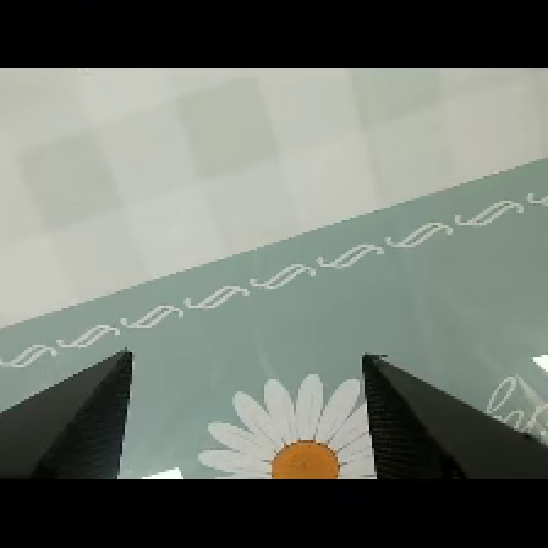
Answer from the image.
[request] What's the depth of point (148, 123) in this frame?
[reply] Maybe 27.3 centimetres.
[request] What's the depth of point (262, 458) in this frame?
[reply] Maybe 33.1 centimetres.
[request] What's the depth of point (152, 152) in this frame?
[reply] Maybe 27.7 centimetres.
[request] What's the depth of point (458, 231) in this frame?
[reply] Maybe 29.3 centimetres.
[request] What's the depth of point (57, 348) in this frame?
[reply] Maybe 30.7 centimetres.
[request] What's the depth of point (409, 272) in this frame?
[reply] Maybe 29.9 centimetres.
